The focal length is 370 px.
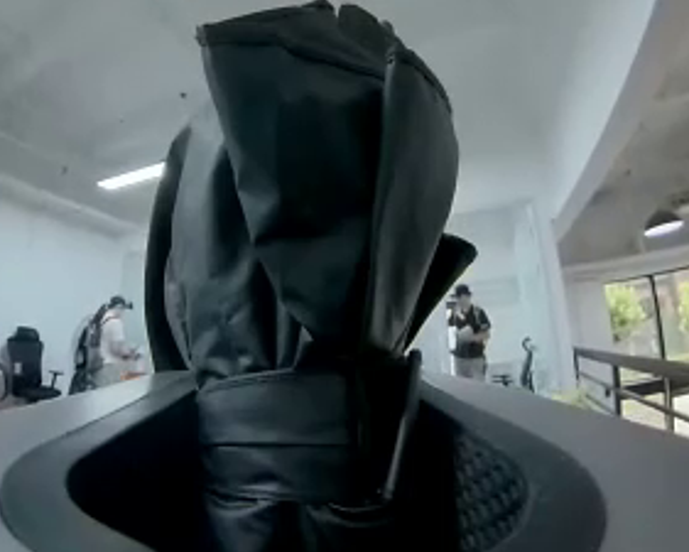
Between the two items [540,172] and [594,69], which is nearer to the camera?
[594,69]

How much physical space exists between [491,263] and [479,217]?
2.244m

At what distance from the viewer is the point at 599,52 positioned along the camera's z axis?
53.96 inches

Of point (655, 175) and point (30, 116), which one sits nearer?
point (30, 116)

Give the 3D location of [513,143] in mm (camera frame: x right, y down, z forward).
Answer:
(1692, -1235, 3341)

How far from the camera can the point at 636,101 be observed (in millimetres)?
1355

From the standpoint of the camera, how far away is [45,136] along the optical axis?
374.7cm

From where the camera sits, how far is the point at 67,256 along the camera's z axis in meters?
4.238

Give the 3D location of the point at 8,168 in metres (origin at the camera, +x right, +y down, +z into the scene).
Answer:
(-3.959, -1.062, 3.270)

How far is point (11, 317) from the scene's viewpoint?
356.4 centimetres

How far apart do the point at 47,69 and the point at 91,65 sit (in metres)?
0.577

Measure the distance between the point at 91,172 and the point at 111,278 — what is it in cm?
152.6

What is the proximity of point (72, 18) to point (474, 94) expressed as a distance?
4026 mm

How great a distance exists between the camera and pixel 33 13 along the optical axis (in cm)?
207.2

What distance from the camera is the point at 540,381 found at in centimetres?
388.1

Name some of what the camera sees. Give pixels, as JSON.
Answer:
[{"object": "umbrella", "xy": [297, 268]}]

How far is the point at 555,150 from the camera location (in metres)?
2.731

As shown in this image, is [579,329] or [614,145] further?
[579,329]
